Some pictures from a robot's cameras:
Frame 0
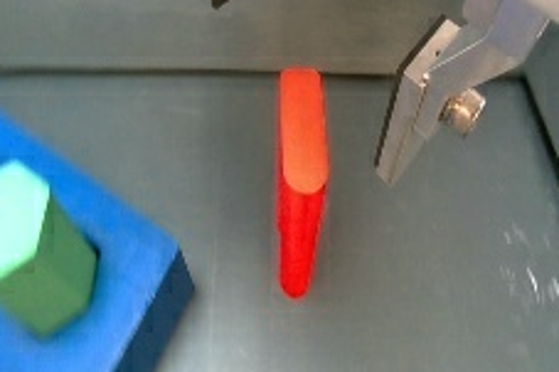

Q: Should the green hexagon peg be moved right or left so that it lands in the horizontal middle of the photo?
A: Right
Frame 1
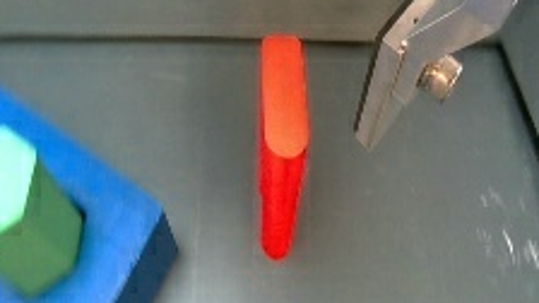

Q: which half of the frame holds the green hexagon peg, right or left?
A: Left
